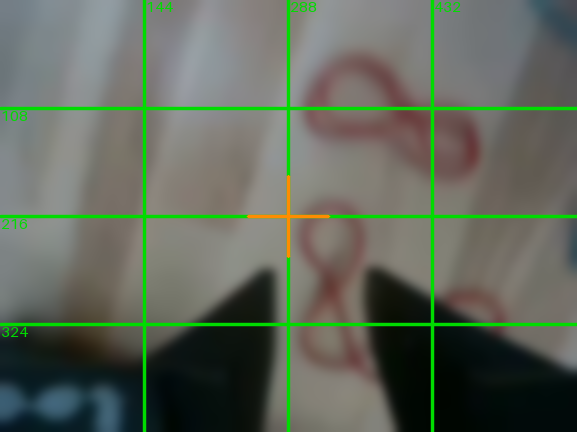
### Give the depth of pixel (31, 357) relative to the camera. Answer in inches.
About 7.2 inches

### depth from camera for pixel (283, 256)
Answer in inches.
About 7.3 inches

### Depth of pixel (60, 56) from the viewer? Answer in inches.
About 6.9 inches

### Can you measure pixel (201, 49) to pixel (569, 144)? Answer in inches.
About 6.2 inches

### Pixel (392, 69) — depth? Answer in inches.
About 6.6 inches

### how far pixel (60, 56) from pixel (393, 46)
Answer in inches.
About 5.5 inches

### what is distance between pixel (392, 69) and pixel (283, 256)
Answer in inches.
About 3.6 inches

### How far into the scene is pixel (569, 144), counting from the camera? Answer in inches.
About 6.7 inches

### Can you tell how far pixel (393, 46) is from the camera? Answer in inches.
About 6.6 inches

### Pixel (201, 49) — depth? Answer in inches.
About 6.7 inches

